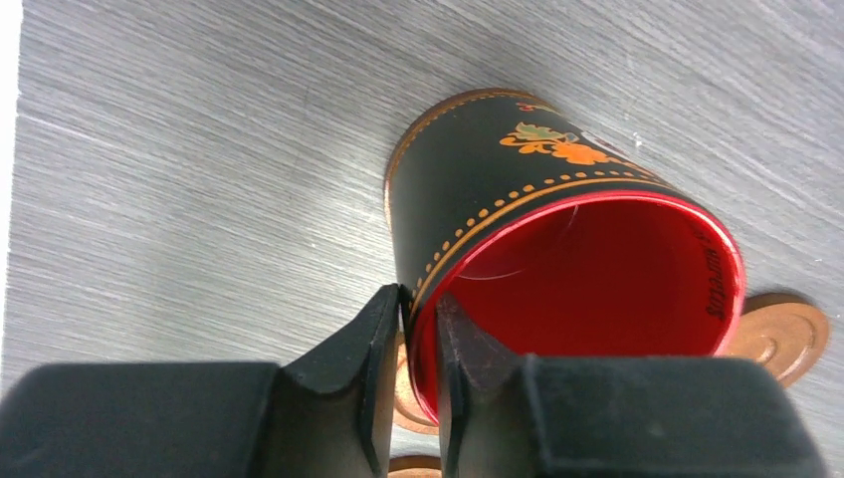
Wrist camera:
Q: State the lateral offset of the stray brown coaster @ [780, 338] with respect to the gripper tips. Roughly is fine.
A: 269mm right
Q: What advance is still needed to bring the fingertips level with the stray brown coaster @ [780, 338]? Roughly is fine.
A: 64mm
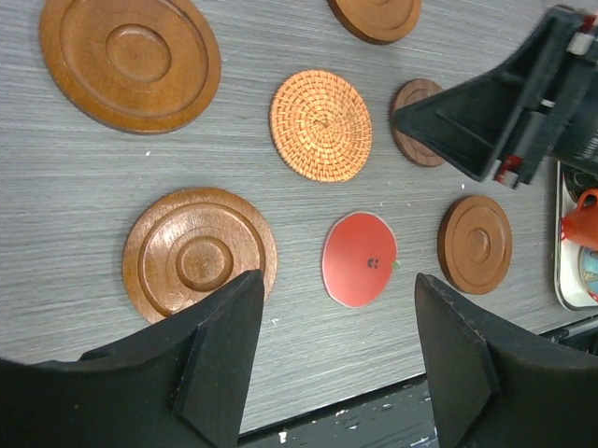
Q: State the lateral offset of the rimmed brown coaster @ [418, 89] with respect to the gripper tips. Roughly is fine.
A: 78mm right
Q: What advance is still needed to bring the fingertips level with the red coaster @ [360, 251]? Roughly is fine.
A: 138mm
